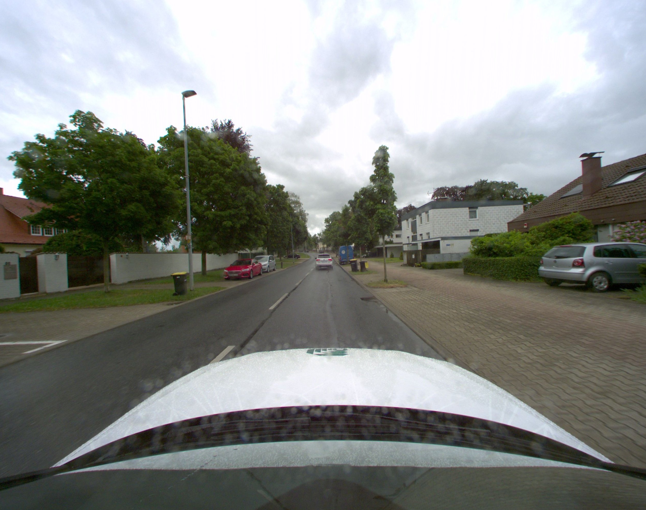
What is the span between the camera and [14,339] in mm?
4921

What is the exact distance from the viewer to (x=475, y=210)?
30.8 meters

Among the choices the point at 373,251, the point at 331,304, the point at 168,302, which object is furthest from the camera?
the point at 373,251

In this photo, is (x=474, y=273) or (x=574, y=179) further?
(x=574, y=179)

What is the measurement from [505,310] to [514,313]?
14.5 inches

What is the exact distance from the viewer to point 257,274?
18886 millimetres

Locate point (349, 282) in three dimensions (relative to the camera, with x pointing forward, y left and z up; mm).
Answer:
(13710, -1486, -1503)

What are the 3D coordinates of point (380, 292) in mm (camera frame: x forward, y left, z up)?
(9603, -2216, -1428)

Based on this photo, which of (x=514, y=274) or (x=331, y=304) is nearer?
(x=331, y=304)

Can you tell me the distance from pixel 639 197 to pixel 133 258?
91.7 ft

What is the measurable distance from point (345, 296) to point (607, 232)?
13.0 metres

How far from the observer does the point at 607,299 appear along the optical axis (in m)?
6.27

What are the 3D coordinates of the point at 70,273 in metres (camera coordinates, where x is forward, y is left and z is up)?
(13.92, 14.00, -1.03)

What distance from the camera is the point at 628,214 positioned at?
34.6 feet

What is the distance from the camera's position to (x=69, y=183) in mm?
8661

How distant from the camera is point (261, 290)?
1152 centimetres

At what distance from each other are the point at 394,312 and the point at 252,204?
46.4 feet

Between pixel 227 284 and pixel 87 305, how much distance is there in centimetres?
607

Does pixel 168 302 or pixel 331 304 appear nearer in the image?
pixel 331 304

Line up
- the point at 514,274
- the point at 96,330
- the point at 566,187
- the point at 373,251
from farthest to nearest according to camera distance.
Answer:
1. the point at 373,251
2. the point at 566,187
3. the point at 514,274
4. the point at 96,330

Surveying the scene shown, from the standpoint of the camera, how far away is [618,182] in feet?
43.0

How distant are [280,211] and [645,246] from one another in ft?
125

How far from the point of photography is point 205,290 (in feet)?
35.8
